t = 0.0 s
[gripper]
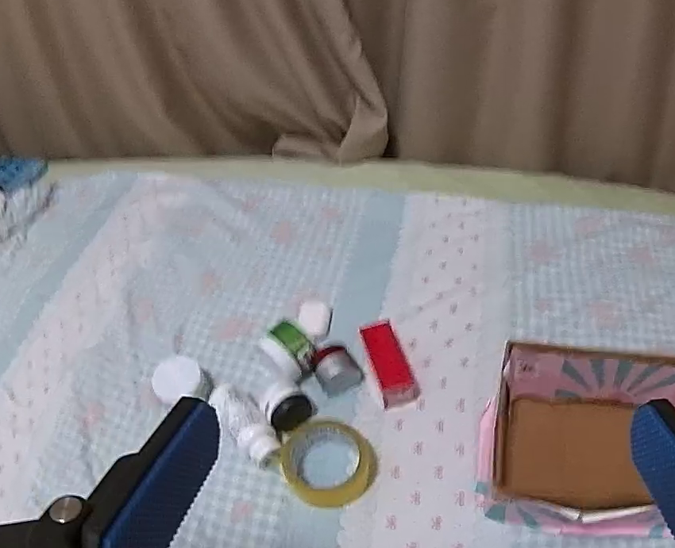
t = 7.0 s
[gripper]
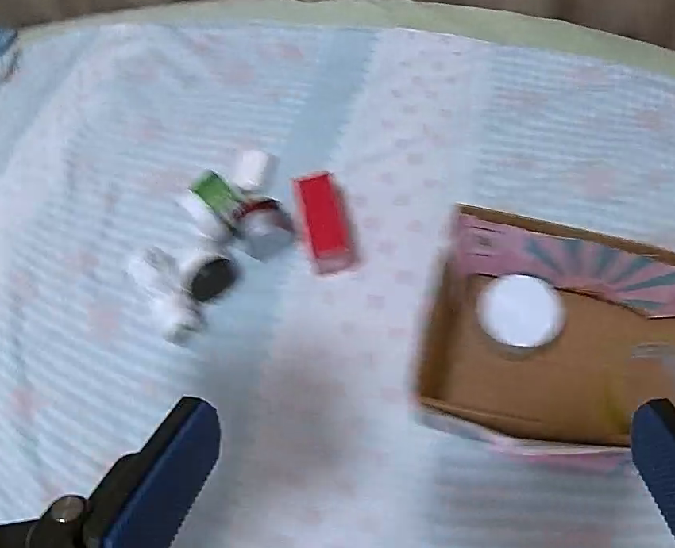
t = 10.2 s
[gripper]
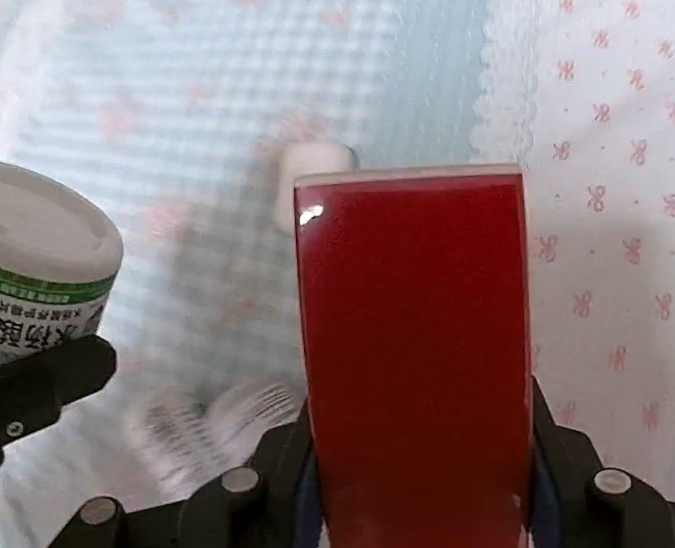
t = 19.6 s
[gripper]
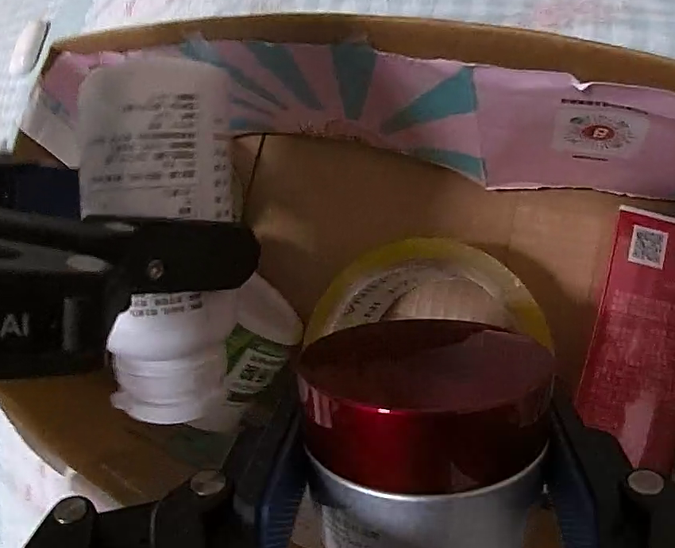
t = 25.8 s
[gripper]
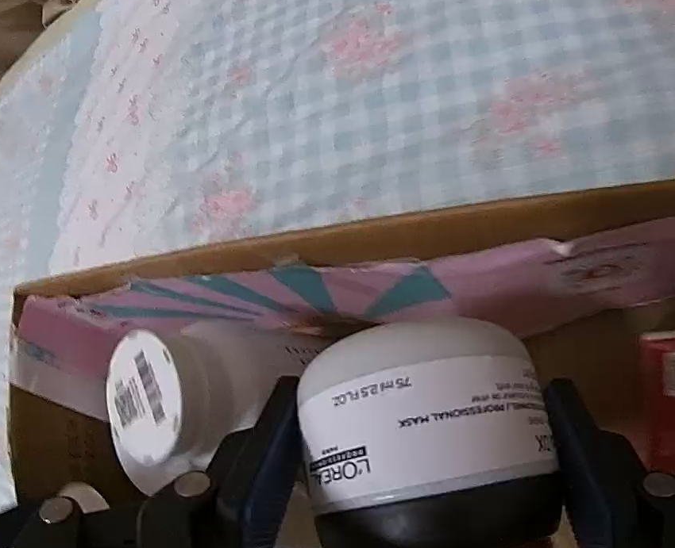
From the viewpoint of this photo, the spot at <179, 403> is 11.7 centimetres away.
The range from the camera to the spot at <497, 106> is 19.5 centimetres.
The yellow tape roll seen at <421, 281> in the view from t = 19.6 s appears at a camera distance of 18.5 centimetres.
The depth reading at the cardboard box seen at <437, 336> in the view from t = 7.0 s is 38.7 centimetres.
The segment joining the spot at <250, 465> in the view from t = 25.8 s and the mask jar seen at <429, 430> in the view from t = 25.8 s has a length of 3.4 centimetres.
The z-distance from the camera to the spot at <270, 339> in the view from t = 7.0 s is 47.9 centimetres.
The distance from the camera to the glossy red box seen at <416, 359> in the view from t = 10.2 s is 8.2 centimetres.
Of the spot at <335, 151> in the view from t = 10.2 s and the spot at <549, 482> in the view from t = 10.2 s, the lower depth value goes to the spot at <549, 482> in the view from t = 10.2 s.
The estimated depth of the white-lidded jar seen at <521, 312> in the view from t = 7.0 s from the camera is 39.6 centimetres.
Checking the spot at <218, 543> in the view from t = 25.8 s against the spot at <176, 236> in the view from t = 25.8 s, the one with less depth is the spot at <218, 543> in the view from t = 25.8 s.
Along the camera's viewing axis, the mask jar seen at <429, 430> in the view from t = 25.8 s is 8.2 centimetres out.
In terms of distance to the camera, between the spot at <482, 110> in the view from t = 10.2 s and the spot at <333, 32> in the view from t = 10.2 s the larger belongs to the spot at <333, 32> in the view from t = 10.2 s.
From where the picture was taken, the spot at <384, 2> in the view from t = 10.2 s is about 31.4 centimetres away.
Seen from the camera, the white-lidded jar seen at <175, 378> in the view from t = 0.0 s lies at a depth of 60.0 centimetres.
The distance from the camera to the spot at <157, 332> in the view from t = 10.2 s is 31.6 centimetres.
